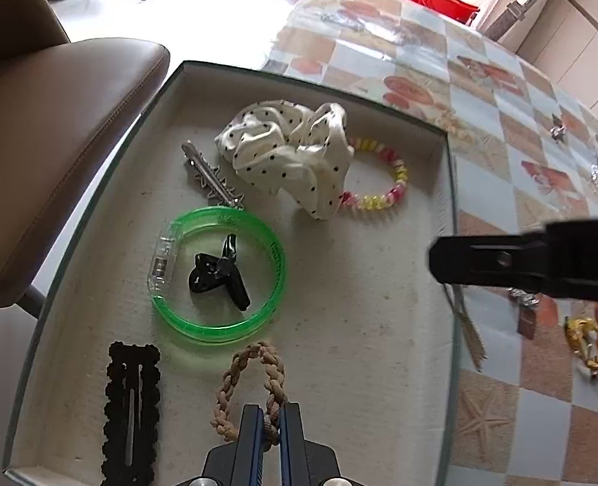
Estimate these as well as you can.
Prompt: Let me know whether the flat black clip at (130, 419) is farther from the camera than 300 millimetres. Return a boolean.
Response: False

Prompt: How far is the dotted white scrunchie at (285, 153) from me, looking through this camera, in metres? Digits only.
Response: 0.197

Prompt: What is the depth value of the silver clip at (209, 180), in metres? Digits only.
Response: 0.228

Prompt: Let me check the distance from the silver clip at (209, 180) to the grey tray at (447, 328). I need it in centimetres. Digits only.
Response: 16.9

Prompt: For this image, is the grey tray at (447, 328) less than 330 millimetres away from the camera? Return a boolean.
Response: True

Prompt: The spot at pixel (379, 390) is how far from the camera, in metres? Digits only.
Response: 0.193

